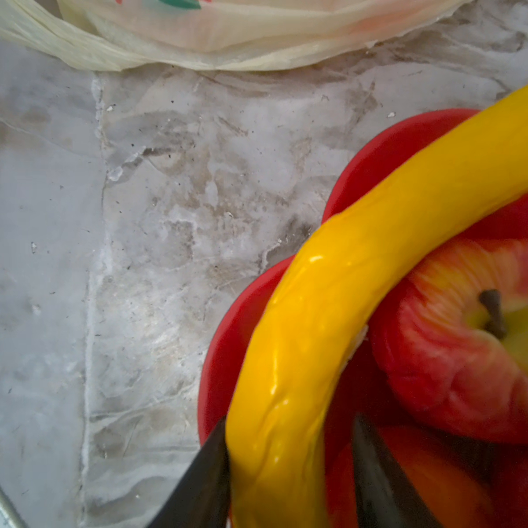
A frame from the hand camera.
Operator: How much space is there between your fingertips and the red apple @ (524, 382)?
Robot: around 6.6 cm
